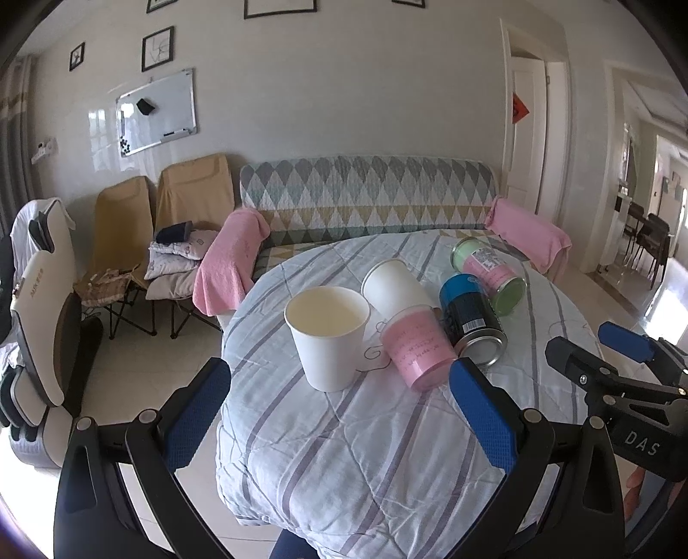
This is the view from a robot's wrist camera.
Give the pixel coordinates of the pink cup.

417,344

Between the point at 483,319 and the white paper cup at 328,338, which is further from where the shot was taken?

the point at 483,319

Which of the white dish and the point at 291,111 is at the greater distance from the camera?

I can't spot any white dish.

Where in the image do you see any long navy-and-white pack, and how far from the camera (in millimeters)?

This photo doesn't show any long navy-and-white pack.

Find the distance between the blue-black can and the camera.

247 mm

From the camera, how far is the point at 231,400?

242 mm

Is it the case that the point at 246,118 is closer to the camera than the point at 464,198?

yes

